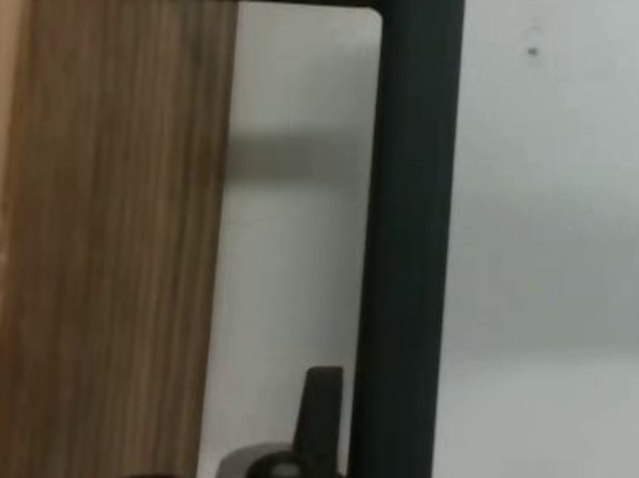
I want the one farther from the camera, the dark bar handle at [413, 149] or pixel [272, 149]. Pixel [272, 149] is the farther one.
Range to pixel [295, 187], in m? Around 0.253 meters.
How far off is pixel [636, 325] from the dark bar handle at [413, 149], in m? My estimate is 0.114 meters.
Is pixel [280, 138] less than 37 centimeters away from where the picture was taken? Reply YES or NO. YES
